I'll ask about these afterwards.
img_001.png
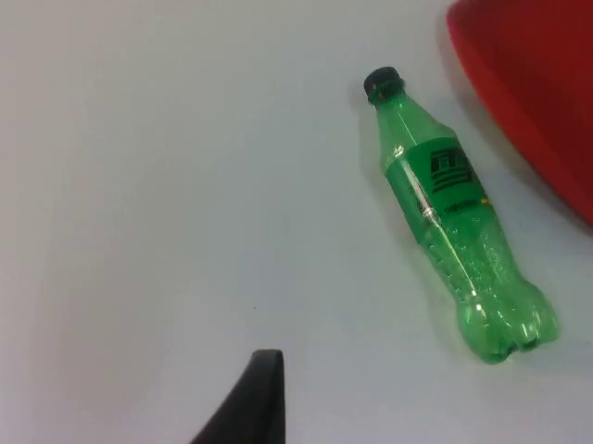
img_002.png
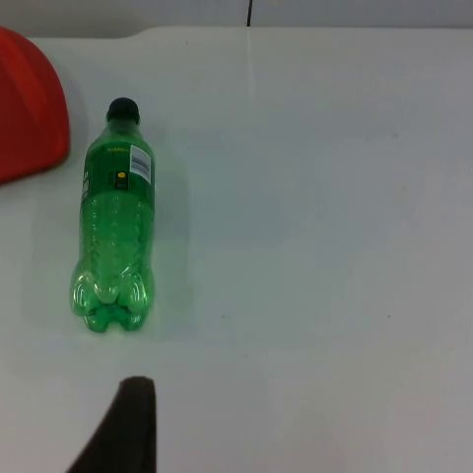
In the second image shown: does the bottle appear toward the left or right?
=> Left
